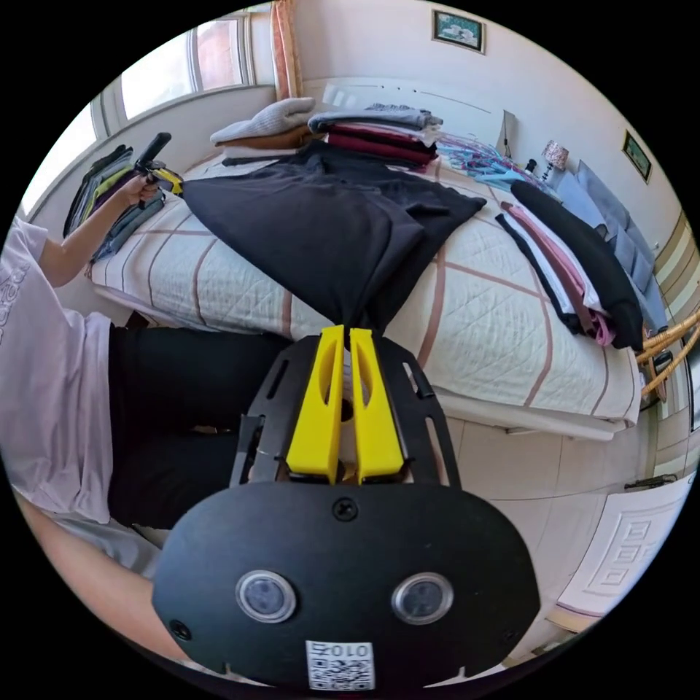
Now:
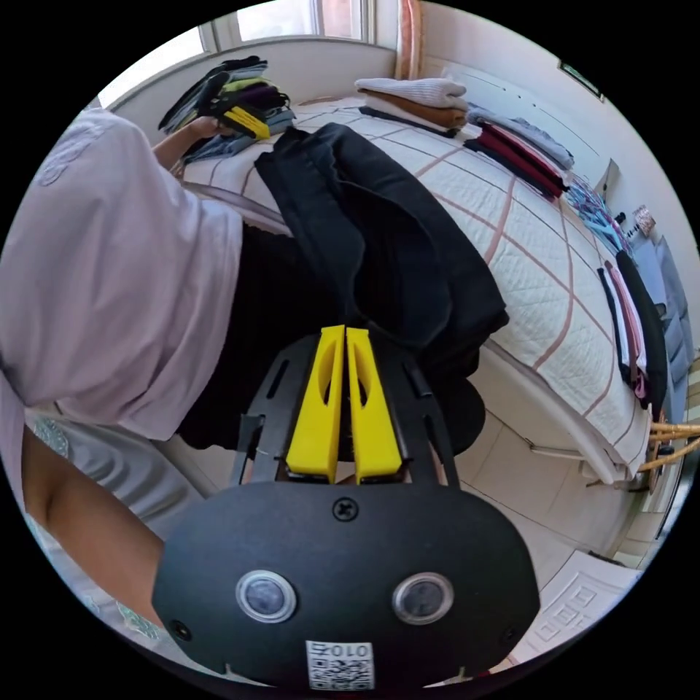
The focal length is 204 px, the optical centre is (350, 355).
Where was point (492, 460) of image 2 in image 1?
[468, 461]
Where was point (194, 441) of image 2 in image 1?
[127, 519]
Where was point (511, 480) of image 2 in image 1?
[500, 471]
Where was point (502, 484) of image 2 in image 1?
[491, 479]
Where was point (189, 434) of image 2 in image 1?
[122, 514]
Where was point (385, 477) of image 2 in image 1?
on the gripper
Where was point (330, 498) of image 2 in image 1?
on the gripper
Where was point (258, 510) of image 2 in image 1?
on the gripper
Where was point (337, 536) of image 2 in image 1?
on the gripper
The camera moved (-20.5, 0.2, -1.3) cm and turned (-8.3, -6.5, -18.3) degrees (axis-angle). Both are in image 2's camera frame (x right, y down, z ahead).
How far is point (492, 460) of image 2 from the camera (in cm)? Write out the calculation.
Match in image 1: (468, 461)
Lens distortion: too large to triangulate
Estimated depth ≈ 66.0 cm
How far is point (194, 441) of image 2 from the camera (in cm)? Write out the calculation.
Match in image 1: (127, 519)
Lens distortion: too large to triangulate
Estimated depth ≈ 22.0 cm
